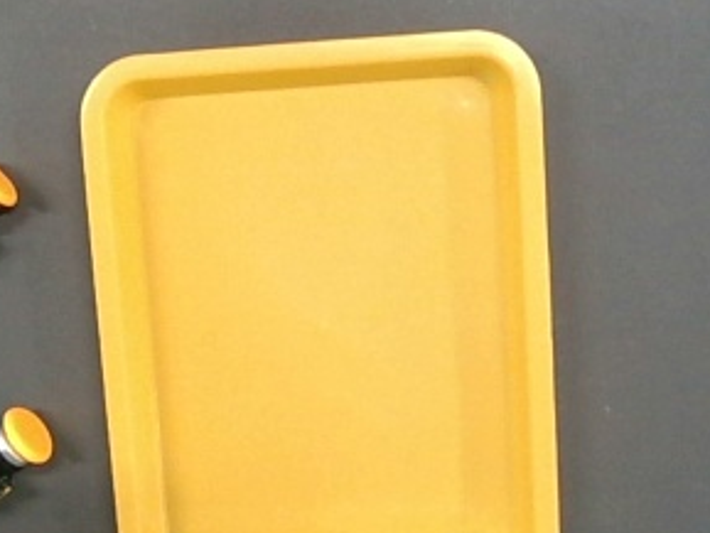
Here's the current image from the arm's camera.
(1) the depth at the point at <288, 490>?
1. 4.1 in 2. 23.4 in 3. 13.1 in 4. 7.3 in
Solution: 2
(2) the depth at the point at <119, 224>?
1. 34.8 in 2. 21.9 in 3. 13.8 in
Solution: 2
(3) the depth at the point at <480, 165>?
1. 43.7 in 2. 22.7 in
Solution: 2
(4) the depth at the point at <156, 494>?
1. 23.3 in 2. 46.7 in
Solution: 1
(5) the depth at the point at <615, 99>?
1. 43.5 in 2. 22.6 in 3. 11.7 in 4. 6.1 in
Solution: 2
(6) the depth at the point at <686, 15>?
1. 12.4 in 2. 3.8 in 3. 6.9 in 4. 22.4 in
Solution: 4
